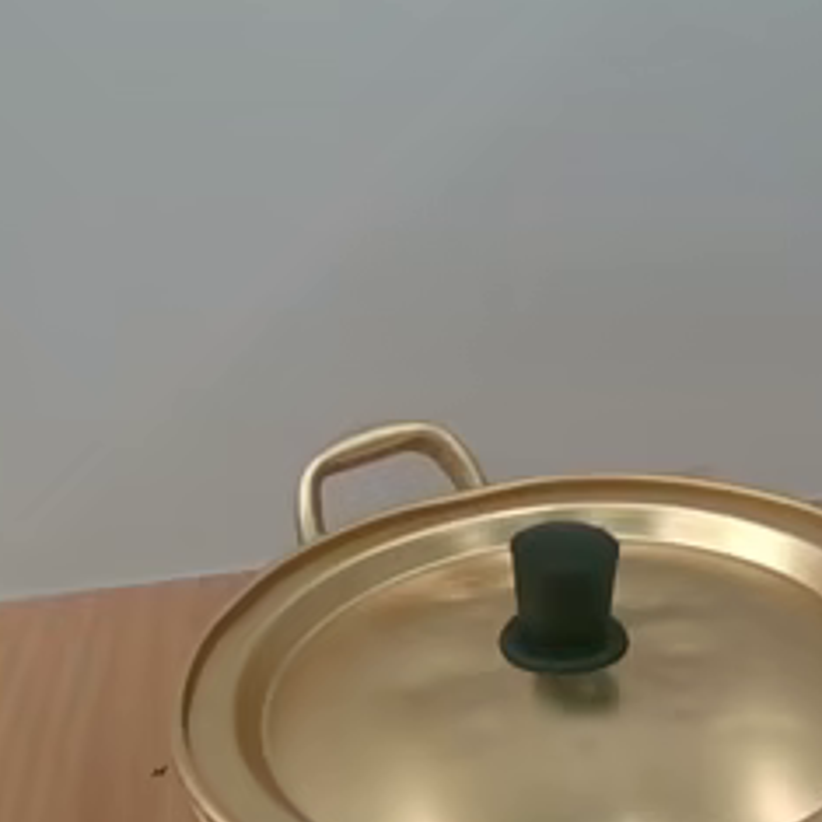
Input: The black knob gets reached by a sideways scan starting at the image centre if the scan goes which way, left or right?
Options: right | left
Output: right
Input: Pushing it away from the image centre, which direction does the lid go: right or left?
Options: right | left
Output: right
